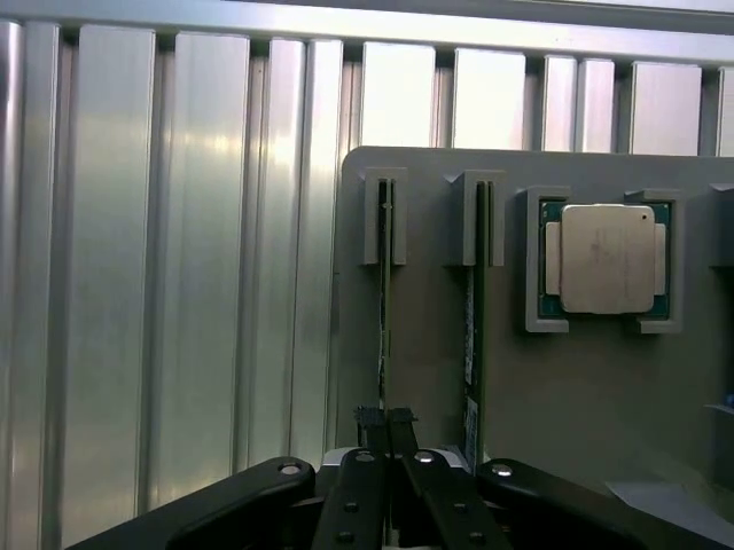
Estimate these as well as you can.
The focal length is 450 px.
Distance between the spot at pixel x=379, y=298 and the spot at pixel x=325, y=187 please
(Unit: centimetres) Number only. 5.3
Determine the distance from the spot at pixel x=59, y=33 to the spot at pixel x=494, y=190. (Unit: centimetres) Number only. 19.1
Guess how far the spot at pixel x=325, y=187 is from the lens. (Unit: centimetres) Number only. 19.2
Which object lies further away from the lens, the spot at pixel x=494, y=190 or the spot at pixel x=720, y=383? spot at pixel x=720, y=383
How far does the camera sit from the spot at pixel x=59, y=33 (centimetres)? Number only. 18.7
